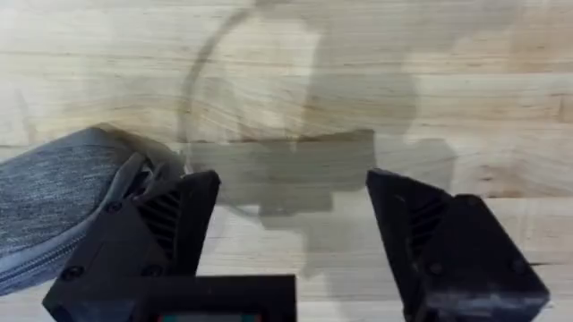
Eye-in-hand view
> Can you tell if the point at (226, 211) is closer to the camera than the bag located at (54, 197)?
No
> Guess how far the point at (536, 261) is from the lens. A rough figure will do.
26cm
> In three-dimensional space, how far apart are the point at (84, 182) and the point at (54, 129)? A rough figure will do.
7cm
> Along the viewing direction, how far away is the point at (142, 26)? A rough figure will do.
21cm
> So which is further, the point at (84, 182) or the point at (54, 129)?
The point at (54, 129)
